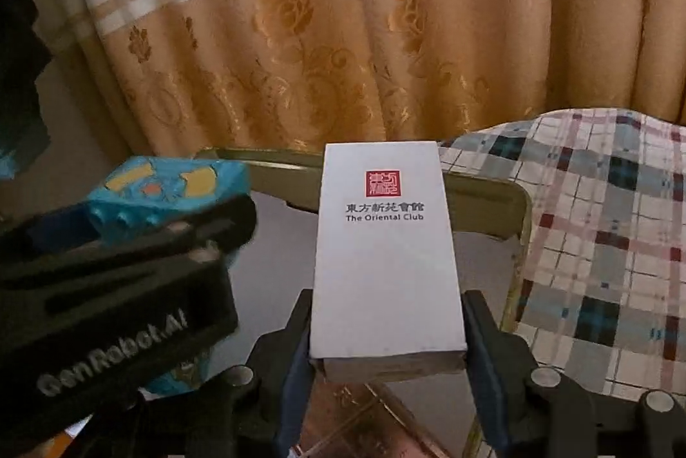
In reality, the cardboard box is 38 mm wide.
